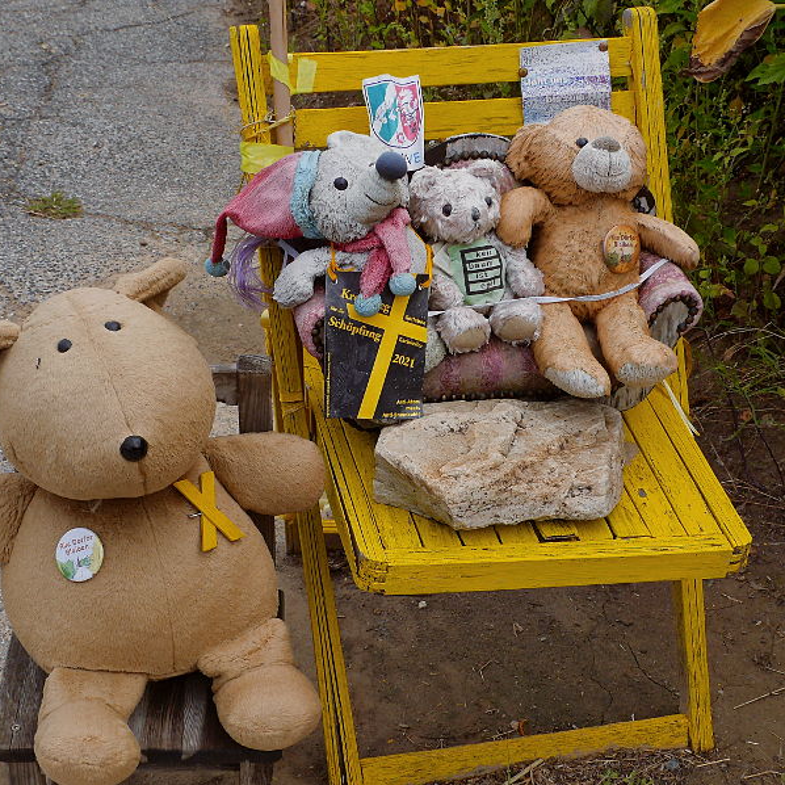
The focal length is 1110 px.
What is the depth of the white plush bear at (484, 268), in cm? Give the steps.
Edges: (472, 161), (512, 344)
True size ≈ 35.8 cm
Size in pixels = sqrt((512 - 472)^2 + (344 - 161)^2) = 187 px
Distance = focal length * true size / size in pixels = 1110 * 35.8 / 187 = 212.5 cm
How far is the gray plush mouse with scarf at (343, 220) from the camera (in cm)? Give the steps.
Edges: (363, 134), (363, 316)
True size ≈ 33.1 cm
Size in pixels = 316 - 134 = 182 px
Distance = focal length * true size / size in pixels = 1110 * 33.1 / 182 = 201.9 cm
